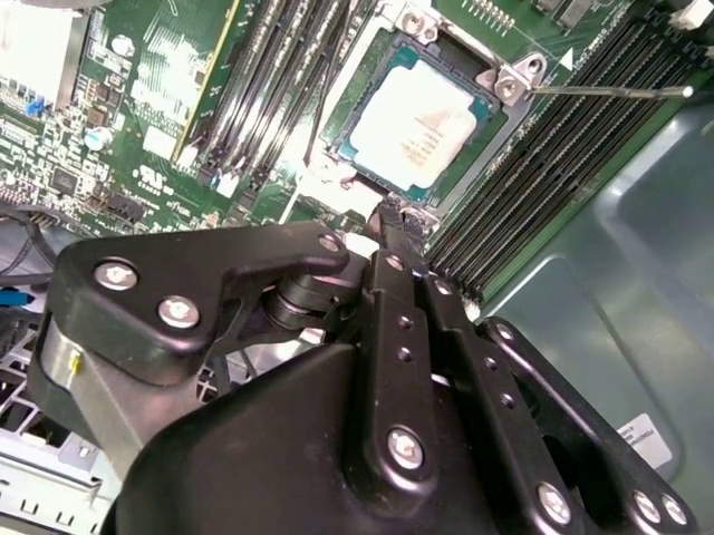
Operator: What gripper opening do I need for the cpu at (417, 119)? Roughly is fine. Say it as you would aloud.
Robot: Forty-eight millimetres
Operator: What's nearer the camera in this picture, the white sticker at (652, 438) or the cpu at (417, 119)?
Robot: The white sticker
